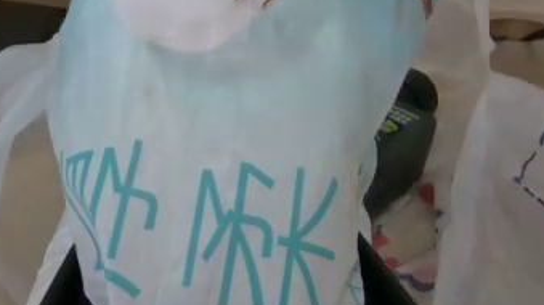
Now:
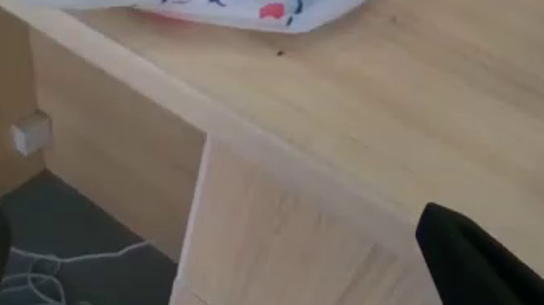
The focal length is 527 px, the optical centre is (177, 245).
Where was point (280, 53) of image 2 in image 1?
out of view
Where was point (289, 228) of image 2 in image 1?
out of view
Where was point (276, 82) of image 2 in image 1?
out of view
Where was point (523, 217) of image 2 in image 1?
out of view
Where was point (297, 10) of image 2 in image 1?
out of view
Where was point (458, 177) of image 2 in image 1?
out of view
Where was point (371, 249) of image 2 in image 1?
out of view
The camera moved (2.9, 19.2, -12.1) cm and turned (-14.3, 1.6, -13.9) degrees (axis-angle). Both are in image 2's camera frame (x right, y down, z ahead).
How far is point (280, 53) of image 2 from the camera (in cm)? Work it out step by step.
Match in image 1: out of view, so can't triangulate
Estimated depth: about 24.0 cm
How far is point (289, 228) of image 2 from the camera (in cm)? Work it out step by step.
Match in image 1: out of view, so can't triangulate
Estimated depth: about 22.4 cm
